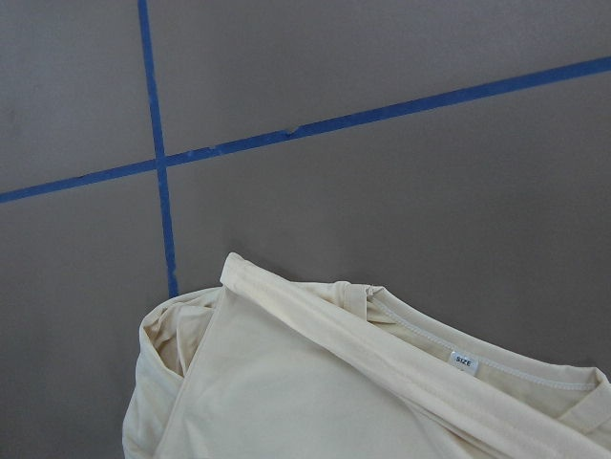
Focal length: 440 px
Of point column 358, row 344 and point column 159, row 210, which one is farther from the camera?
That's point column 159, row 210.
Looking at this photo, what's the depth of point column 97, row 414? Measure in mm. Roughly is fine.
416 millimeters or so.
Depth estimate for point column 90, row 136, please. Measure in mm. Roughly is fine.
Roughly 433 millimeters.
